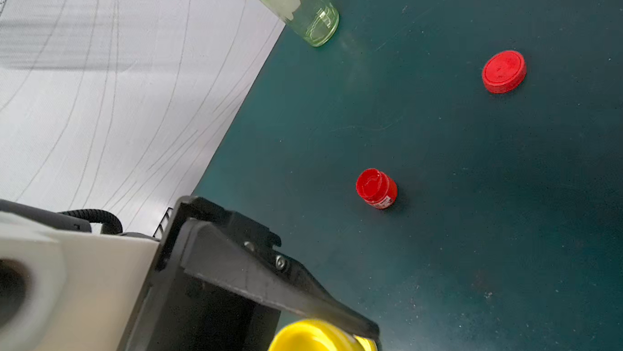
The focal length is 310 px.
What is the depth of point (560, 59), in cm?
26.2
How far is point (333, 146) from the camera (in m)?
0.401
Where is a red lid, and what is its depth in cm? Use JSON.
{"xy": [503, 75], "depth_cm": 27.7}
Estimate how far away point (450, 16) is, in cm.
34.3
